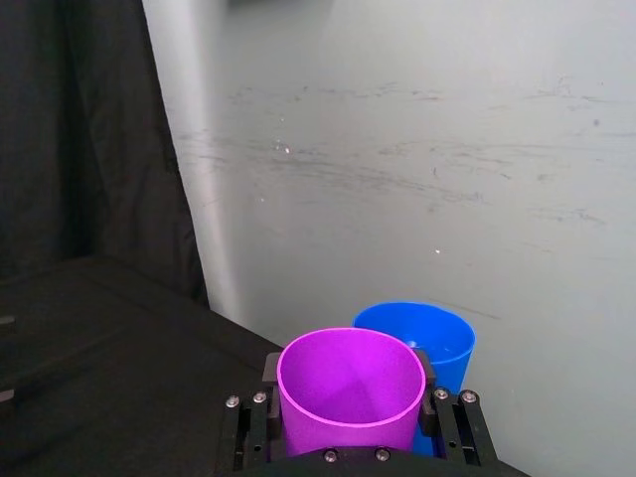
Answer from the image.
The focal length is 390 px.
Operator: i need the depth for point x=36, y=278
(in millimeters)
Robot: Point x=36, y=278 is at a depth of 687 millimeters.
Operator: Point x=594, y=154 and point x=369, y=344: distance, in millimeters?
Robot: The distance from point x=594, y=154 to point x=369, y=344 is 459 millimeters.
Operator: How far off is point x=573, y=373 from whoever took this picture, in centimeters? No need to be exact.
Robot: Point x=573, y=373 has a depth from the camera of 56 centimeters.
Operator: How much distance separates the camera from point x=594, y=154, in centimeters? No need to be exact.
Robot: The camera sees point x=594, y=154 at a depth of 47 centimeters.
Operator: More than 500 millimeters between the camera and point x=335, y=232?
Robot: yes
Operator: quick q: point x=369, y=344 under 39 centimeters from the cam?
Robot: yes
